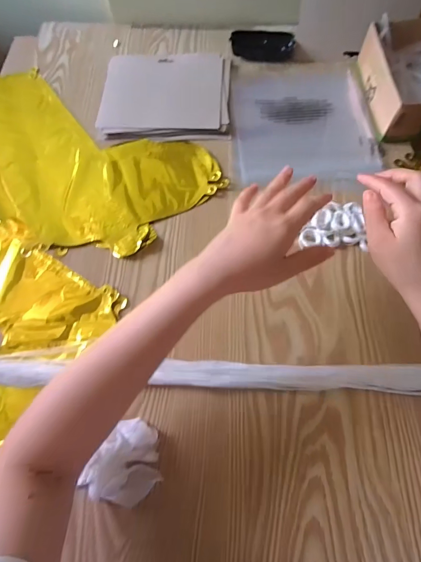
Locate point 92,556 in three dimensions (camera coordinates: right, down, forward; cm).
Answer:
(-10.7, 24.7, 34.2)

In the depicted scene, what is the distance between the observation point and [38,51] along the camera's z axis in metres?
0.606

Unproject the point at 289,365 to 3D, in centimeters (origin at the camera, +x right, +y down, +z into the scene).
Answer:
(8.7, 9.0, 38.6)

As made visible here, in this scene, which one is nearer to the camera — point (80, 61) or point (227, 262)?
point (227, 262)

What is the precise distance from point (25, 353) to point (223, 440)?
24.2cm

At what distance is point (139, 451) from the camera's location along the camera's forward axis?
36.0 centimetres

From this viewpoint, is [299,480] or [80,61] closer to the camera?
[299,480]

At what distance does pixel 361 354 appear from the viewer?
0.397 m

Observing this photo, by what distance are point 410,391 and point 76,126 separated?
584 millimetres

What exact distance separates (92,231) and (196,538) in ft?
1.162

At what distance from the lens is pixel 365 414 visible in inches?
14.58

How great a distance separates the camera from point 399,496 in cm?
34.6

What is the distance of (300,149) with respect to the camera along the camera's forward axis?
1.643 ft

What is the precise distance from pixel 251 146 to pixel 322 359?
31.8 cm

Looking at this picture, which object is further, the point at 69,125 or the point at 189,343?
the point at 69,125

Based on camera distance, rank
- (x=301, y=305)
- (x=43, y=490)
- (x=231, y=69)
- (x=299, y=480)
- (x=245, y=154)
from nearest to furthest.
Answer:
1. (x=43, y=490)
2. (x=299, y=480)
3. (x=301, y=305)
4. (x=245, y=154)
5. (x=231, y=69)

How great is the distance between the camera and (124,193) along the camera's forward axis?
1.583 ft

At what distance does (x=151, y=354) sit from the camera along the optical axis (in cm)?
29.2

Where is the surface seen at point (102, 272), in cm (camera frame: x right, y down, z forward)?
(-13.7, -1.4, 44.4)

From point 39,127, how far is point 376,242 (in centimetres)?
52.7

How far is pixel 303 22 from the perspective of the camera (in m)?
0.529

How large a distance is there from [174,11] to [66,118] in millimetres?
304

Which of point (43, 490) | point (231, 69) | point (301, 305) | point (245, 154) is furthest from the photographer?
point (231, 69)
